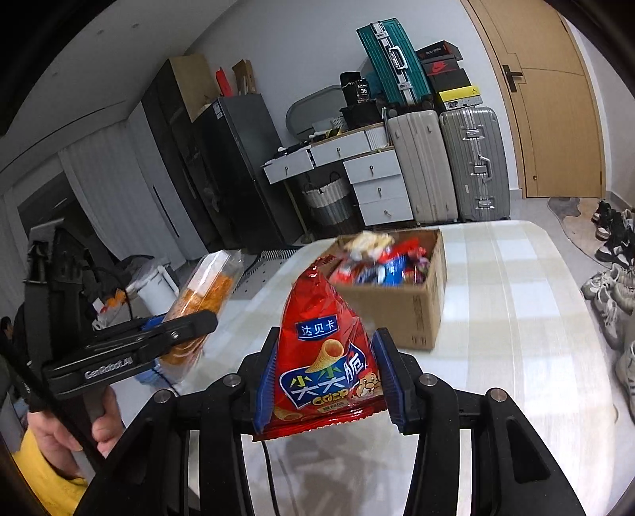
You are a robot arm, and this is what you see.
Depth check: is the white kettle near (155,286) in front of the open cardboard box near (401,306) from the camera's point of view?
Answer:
no
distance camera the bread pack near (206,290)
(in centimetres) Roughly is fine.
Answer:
18
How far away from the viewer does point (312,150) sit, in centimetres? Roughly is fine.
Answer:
158
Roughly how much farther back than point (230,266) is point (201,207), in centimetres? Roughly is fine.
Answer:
236
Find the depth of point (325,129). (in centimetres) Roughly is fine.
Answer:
179
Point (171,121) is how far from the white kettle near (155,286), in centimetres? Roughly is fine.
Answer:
235
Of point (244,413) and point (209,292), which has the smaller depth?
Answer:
point (244,413)
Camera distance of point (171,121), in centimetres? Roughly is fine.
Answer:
191
